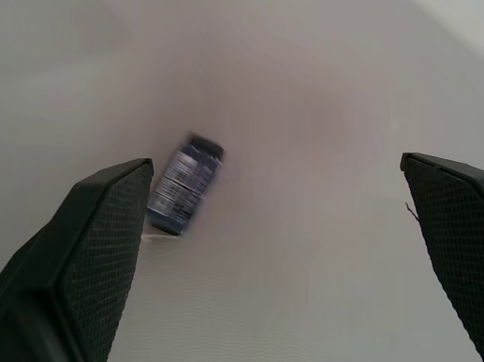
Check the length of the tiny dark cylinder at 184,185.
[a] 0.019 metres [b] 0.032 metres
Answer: [b]
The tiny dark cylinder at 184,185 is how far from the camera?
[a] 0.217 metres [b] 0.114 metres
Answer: [b]
